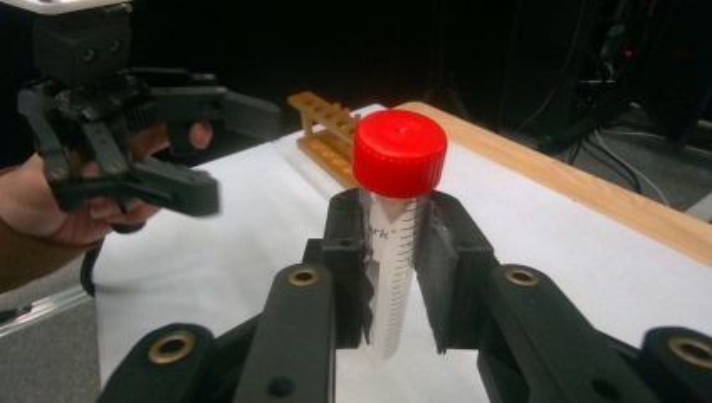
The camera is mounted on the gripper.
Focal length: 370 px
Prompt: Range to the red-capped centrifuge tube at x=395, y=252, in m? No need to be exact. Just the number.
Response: 0.09

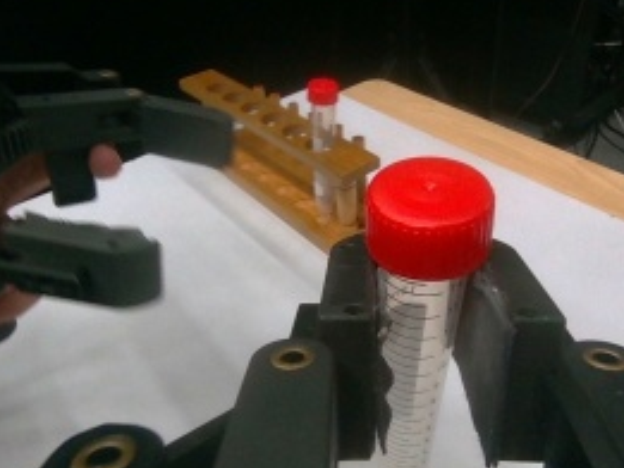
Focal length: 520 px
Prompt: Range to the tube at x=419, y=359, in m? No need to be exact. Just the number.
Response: 0.09

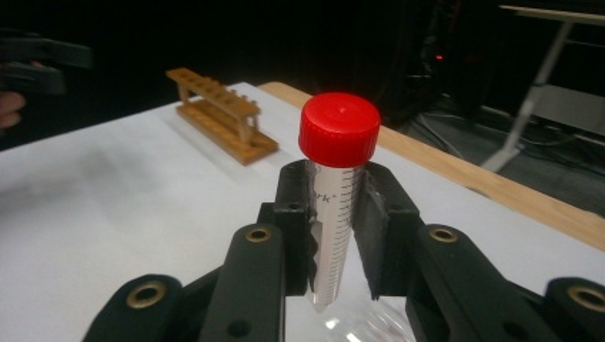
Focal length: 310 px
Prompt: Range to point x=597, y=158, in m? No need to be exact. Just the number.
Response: 1.57

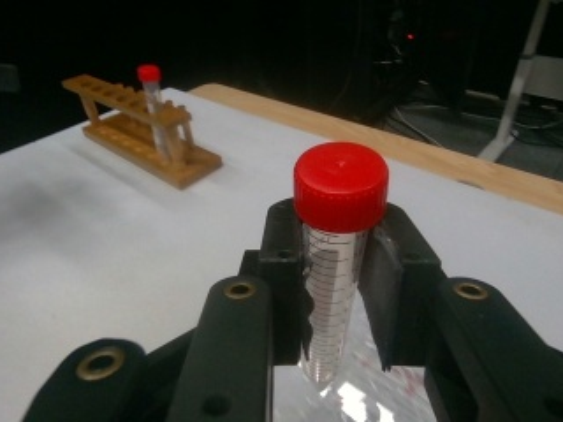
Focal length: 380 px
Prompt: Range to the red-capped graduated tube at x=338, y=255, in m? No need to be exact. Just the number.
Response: 0.09

